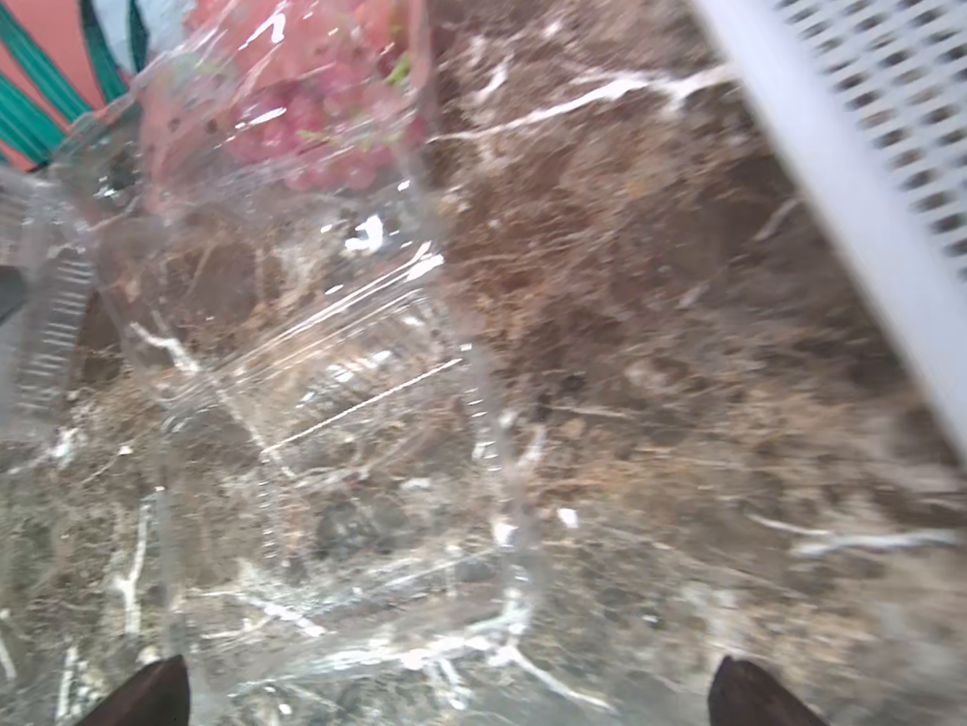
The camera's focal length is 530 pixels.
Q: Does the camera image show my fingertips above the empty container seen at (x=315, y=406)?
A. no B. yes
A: A.
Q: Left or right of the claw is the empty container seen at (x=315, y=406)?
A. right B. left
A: B.
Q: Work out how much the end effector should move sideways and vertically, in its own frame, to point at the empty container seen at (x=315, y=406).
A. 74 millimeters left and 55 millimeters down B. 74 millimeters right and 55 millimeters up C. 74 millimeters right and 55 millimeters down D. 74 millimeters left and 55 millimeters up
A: A.
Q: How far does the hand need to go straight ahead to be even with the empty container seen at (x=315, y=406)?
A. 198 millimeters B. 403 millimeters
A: A.
